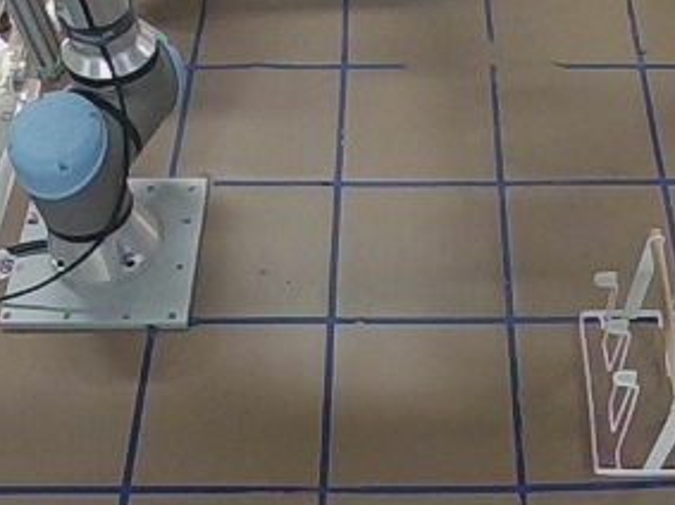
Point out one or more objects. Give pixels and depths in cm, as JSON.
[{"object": "white wire cup rack", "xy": [645, 401], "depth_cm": 111.5}]
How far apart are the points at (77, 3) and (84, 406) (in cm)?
47.9
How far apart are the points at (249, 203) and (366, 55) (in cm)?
35.0
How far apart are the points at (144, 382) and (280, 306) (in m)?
0.204
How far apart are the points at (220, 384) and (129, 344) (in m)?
0.140
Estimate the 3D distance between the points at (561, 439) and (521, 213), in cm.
35.7
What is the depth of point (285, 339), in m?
1.168
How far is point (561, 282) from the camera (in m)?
1.211
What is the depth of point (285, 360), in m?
1.150
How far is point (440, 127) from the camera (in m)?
1.355
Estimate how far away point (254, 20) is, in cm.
147.7
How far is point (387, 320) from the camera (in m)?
1.184
